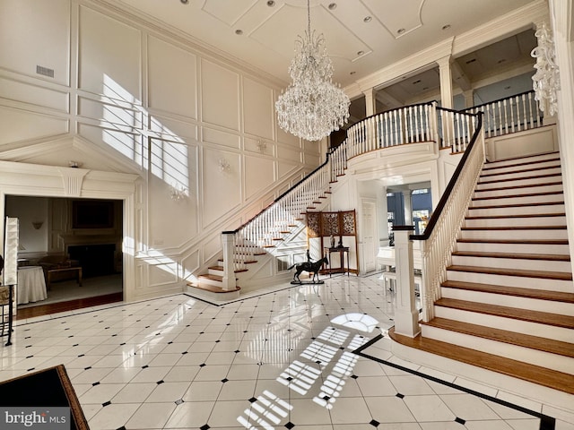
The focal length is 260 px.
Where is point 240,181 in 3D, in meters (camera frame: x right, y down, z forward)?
(-1.35, -0.99, 7.62)

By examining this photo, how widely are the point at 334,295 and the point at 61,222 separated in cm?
850

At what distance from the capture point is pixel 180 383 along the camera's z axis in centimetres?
253

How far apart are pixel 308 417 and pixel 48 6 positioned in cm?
767

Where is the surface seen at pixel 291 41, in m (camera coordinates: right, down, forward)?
(0.11, -4.69, 7.01)

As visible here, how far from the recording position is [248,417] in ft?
6.76

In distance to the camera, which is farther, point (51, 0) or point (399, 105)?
point (399, 105)

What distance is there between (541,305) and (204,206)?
6.37 metres

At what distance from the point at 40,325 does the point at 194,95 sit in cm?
576

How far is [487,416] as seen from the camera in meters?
1.97

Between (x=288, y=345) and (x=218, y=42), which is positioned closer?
(x=288, y=345)

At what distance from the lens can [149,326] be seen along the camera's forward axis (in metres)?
4.05

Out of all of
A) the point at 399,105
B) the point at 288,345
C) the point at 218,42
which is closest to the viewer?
the point at 288,345

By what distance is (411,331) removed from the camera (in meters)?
2.99

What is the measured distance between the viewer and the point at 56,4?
4918 millimetres

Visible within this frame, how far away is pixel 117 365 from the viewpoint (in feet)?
9.55

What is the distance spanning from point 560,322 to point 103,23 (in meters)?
8.67

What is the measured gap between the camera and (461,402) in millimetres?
2133

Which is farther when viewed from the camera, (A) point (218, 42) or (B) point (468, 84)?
(B) point (468, 84)

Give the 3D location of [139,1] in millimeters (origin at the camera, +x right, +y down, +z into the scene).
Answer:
(-3145, -4559, 5535)

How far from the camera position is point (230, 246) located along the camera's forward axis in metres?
5.67

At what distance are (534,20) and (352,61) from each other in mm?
4284

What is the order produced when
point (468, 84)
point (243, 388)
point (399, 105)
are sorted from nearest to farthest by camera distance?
point (243, 388)
point (468, 84)
point (399, 105)
